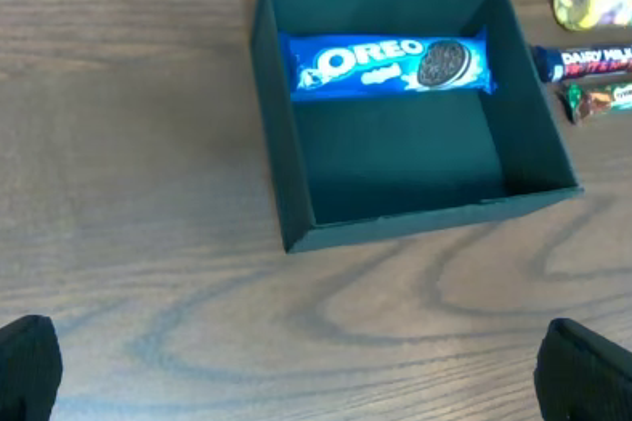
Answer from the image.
Given the gripper's current pointing direction, how far ahead of the fingertips is the blue biscuit pack at (345,65)?
32.5cm
How far is the blue biscuit pack at (345,65) displaced sideways from the gripper fingers?
right 4.0cm
